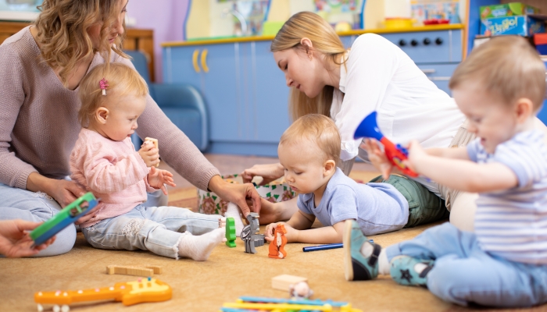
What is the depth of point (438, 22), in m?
3.066
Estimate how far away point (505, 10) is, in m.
2.875
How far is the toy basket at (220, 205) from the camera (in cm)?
183.7
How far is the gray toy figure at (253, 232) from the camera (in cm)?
143.1
